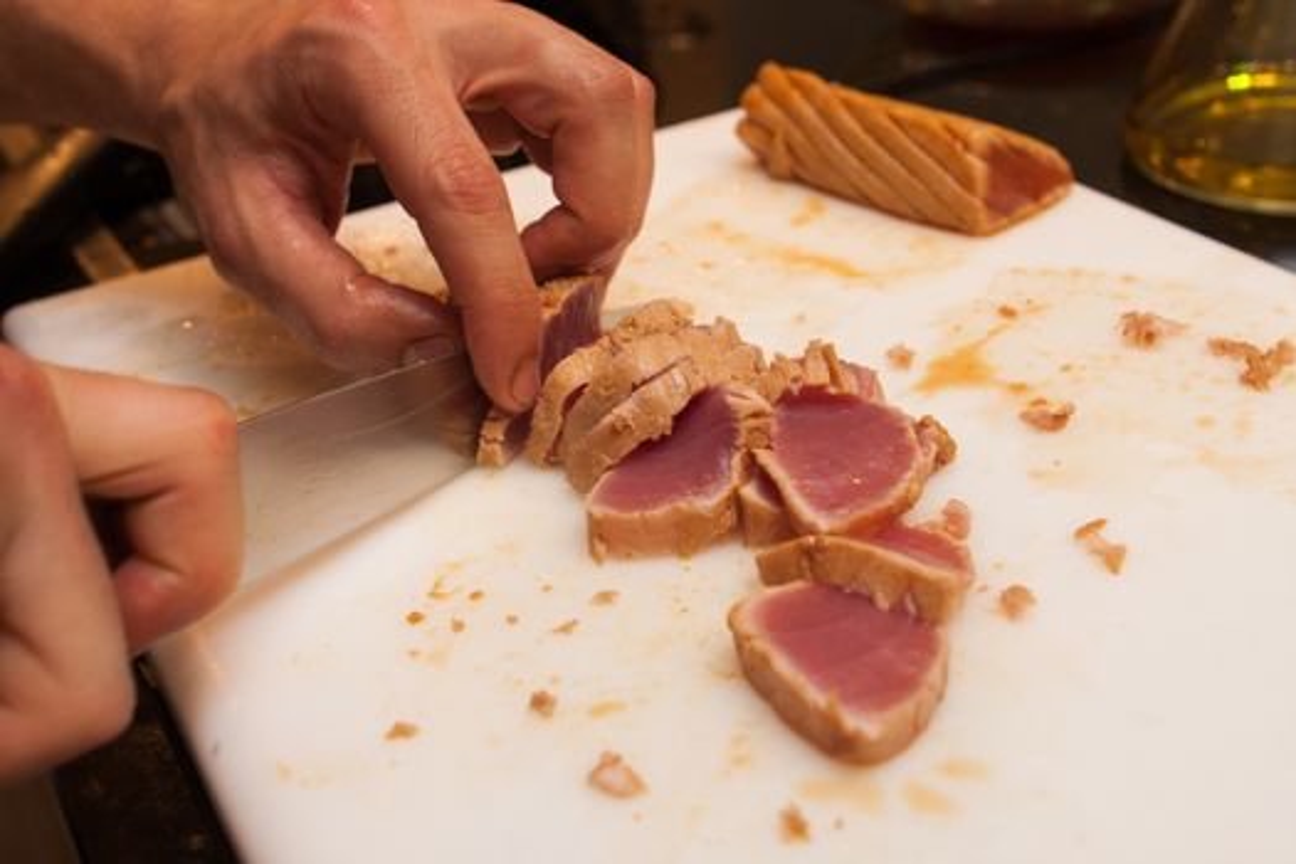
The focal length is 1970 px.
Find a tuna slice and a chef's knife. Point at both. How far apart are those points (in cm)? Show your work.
Tuna slice: at (840, 667), depth ≈ 57.8 cm
Chef's knife: at (354, 457), depth ≈ 66.8 cm
Difference across the image ≈ 16.8 cm
Depth difference = 66.8 - 57.8 = 9.0 cm
Straight-line distance = √(difference across the image² + depth difference²) = √(16.8² + 9.0²) = 19.1 cm
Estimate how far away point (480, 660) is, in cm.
61.8
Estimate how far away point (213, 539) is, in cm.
56.6
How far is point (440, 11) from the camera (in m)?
0.693
